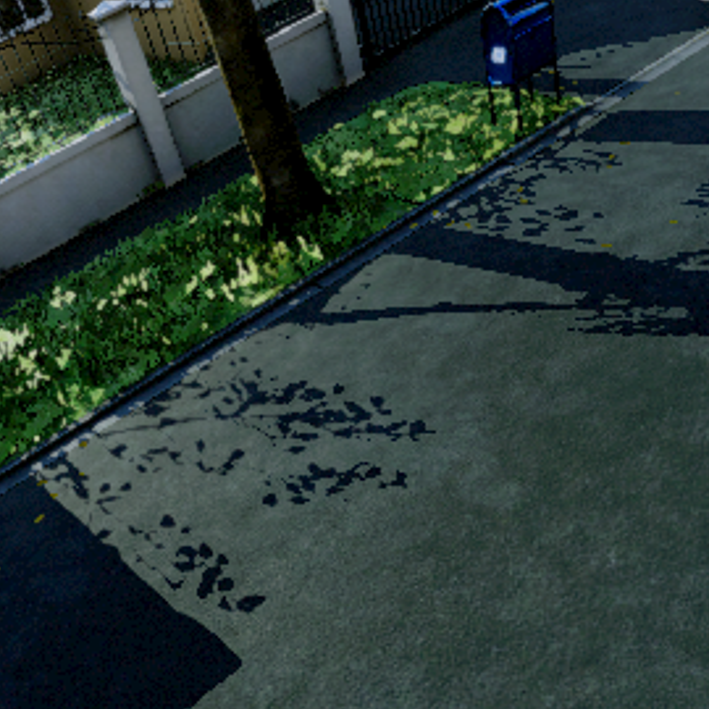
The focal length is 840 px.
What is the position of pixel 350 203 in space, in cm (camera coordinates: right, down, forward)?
(-14, -170, 999)

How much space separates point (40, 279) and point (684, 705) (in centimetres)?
871

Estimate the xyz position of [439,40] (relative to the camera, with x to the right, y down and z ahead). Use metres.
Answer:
(1.15, -4.84, 14.12)

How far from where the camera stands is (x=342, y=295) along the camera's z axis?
8659mm

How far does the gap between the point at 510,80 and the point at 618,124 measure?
1.27 meters

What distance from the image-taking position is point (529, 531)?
564 centimetres

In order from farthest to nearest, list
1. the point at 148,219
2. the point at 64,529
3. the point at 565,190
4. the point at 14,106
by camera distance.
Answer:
1. the point at 14,106
2. the point at 148,219
3. the point at 565,190
4. the point at 64,529

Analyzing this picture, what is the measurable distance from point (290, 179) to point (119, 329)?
8.64 ft

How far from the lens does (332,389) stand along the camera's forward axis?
289 inches

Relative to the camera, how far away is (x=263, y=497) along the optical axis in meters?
6.39

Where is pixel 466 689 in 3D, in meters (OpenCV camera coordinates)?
(0.58, 1.87, 4.77)

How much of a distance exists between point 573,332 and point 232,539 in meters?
3.24

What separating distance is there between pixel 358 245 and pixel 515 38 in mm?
2924

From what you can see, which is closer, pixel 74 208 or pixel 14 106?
pixel 74 208

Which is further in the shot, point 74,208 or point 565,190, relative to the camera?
point 74,208

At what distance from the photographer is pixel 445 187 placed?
10.1 meters

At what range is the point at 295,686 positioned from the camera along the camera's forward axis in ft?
16.2

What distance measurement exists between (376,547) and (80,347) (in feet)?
14.6

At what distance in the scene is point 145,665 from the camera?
524cm

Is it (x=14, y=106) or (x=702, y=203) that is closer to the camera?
(x=702, y=203)

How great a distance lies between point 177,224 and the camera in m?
10.9

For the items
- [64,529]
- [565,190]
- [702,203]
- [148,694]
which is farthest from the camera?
[565,190]

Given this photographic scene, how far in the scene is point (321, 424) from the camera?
6994 mm
